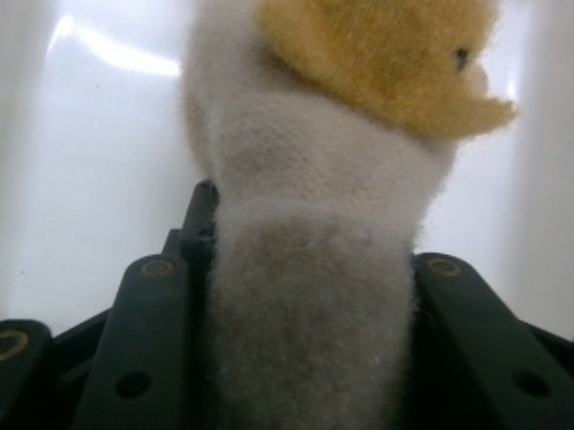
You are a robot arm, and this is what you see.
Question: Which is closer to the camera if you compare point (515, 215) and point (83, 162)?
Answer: point (83, 162)

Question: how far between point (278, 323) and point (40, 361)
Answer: approximately 37 mm

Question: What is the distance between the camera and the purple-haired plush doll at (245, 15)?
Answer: not in frame

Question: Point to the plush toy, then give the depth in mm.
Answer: (320, 233), 67 mm

